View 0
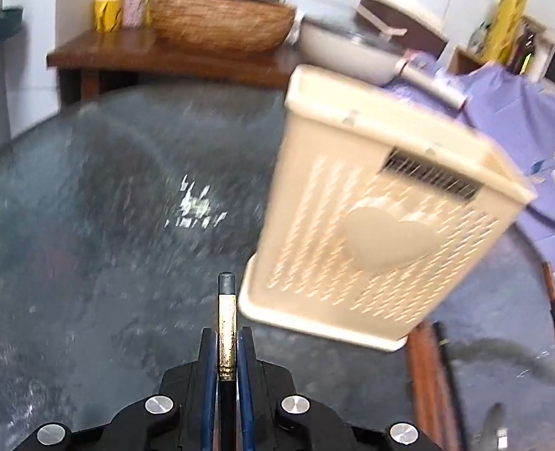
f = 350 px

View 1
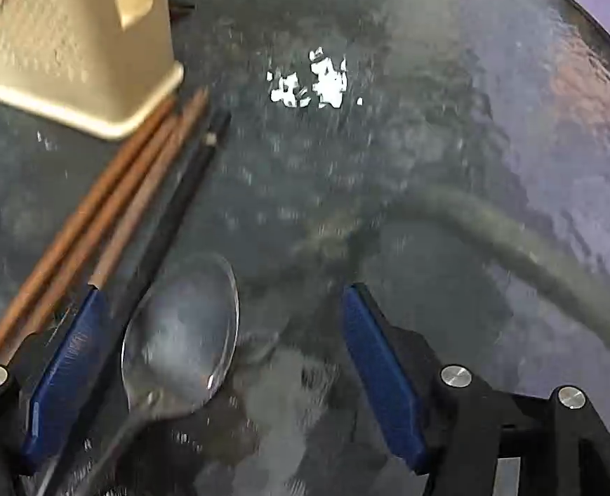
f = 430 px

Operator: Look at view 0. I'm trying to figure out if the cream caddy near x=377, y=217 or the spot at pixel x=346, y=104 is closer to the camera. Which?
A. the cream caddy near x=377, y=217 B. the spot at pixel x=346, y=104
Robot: A. the cream caddy near x=377, y=217
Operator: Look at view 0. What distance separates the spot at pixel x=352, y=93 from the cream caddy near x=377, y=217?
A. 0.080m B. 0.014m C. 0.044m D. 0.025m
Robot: A. 0.080m
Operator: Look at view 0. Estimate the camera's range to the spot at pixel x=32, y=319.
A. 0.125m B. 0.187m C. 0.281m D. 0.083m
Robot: B. 0.187m
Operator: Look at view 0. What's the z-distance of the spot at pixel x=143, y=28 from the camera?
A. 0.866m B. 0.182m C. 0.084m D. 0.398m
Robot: A. 0.866m
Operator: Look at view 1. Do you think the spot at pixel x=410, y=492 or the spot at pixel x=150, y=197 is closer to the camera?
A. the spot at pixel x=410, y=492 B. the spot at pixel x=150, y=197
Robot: A. the spot at pixel x=410, y=492
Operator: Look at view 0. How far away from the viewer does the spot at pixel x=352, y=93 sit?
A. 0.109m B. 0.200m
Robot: B. 0.200m
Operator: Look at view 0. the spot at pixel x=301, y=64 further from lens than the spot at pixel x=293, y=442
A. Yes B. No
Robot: A. Yes
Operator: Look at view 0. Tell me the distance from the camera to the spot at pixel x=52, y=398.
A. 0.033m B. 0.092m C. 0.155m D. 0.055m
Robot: C. 0.155m
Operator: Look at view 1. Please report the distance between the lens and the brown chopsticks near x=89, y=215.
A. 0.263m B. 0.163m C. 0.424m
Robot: B. 0.163m
